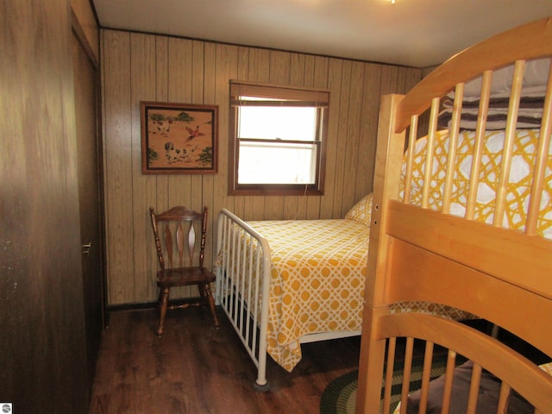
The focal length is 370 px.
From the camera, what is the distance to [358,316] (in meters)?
2.47

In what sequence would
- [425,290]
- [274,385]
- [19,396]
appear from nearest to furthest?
[19,396]
[425,290]
[274,385]

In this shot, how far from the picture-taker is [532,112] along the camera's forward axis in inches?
38.0

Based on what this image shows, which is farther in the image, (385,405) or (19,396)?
(385,405)

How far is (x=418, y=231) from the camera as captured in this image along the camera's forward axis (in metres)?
1.06

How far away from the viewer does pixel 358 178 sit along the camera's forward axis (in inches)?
155

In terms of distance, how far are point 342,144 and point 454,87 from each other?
288 centimetres

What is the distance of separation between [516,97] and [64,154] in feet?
3.59

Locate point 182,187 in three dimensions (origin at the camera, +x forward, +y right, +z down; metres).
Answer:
(3.31, -0.83, -0.17)

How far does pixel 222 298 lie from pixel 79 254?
85.8 inches

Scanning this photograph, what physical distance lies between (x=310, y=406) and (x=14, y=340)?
1899 mm

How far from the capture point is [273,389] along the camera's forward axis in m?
2.30

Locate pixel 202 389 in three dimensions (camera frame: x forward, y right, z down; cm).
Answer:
(227, -45, 111)

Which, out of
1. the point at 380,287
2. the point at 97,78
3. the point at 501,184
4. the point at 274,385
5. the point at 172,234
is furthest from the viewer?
the point at 172,234

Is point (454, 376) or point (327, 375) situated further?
point (327, 375)

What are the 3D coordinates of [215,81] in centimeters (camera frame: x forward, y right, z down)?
(328, -53, -110)

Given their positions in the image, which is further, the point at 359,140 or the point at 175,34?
the point at 359,140

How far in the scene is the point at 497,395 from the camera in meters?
1.24

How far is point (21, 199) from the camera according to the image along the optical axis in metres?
0.67

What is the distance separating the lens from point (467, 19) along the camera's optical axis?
8.23 ft

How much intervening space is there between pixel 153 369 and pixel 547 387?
2286mm

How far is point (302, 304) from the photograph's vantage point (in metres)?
2.32

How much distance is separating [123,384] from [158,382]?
0.67ft
